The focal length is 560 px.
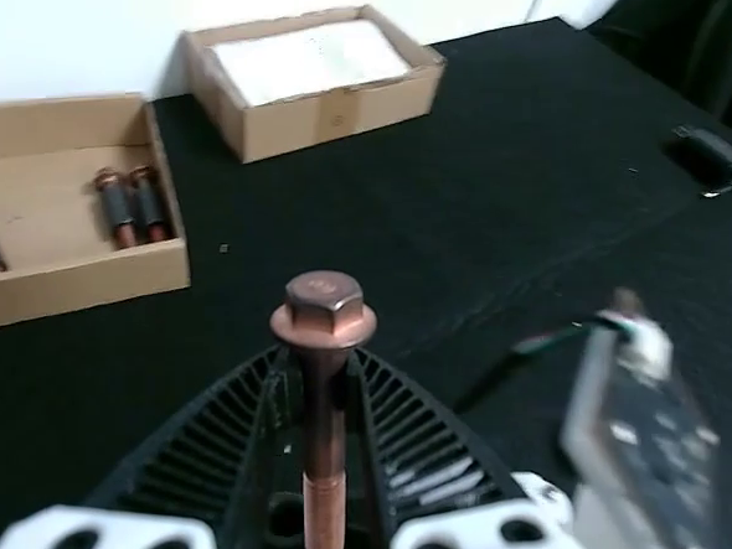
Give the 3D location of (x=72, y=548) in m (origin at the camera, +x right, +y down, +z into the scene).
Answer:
(-0.038, 0.035, 0.072)

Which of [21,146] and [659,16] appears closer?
[21,146]

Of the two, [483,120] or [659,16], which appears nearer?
[483,120]

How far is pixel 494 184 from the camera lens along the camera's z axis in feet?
1.499

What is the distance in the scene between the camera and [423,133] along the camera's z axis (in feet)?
1.590

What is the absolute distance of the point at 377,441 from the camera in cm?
9.5

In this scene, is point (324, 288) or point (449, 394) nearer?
point (324, 288)

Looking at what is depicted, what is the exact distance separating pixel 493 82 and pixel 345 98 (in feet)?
0.638

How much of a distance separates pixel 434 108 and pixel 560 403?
294 millimetres

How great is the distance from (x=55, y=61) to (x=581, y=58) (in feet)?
1.676

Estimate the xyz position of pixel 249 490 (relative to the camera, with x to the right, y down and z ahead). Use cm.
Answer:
(-1.9, 3.5, 9.0)

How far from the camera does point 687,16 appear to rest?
26.26 inches

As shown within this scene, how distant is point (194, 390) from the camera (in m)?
0.303

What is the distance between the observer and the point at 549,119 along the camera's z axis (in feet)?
1.737

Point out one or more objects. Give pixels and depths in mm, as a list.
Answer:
- copper-coloured hex-headed metal bolt (323, 455): 131 mm

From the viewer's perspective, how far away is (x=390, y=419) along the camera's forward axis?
0.330ft

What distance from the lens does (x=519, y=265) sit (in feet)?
1.319

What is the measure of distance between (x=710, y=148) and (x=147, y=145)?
48.8 cm
